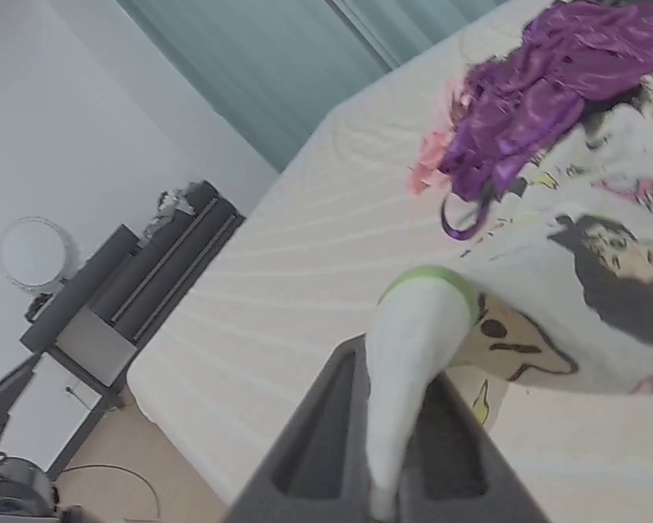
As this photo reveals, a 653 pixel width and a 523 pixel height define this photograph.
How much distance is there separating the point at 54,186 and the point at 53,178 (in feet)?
0.19

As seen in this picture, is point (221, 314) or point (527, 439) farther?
point (221, 314)

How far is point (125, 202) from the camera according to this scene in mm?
2927

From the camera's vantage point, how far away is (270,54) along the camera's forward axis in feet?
7.26

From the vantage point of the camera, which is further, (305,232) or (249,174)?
(249,174)

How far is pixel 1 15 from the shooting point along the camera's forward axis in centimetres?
233.3

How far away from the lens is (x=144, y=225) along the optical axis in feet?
9.83

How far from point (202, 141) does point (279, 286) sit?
2.35m

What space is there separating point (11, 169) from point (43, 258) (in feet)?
2.20

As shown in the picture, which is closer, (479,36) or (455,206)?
(455,206)

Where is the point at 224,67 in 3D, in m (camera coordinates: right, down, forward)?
(-0.722, -1.267, 2.514)

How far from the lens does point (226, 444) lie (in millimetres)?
625

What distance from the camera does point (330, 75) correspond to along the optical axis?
2.12 m

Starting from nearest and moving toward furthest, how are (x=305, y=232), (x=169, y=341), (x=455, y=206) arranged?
(x=455, y=206), (x=305, y=232), (x=169, y=341)

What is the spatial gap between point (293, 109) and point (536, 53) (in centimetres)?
224.9

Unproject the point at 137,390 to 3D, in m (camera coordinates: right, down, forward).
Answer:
(-0.512, 0.373, 1.107)

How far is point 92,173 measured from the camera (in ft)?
9.16

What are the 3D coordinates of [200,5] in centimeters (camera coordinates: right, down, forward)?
(-83.5, -152.2, 214.2)

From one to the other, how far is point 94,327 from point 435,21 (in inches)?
113.73

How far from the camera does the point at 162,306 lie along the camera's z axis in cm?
272.4

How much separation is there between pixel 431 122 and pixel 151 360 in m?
1.02

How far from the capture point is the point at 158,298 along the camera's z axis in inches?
105.87

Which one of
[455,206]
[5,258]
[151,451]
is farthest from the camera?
[5,258]
